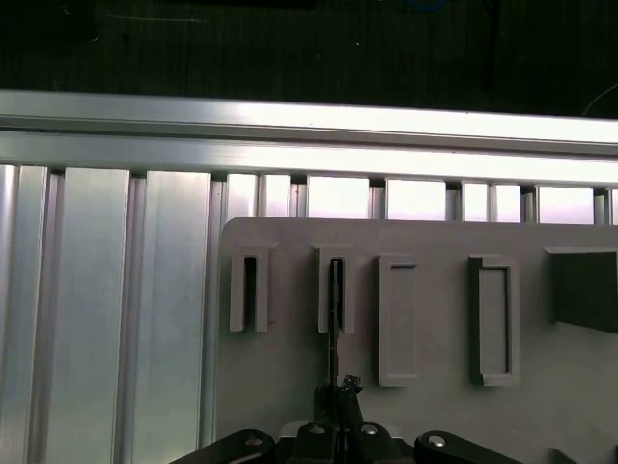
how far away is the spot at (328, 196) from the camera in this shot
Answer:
18.9 cm
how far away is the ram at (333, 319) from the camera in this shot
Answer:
16.6 cm
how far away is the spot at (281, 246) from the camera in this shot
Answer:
18.1 cm
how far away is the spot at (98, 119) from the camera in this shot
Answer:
18.4 cm
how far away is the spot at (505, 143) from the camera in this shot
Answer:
19.7 cm
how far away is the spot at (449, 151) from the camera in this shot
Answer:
19.6 cm
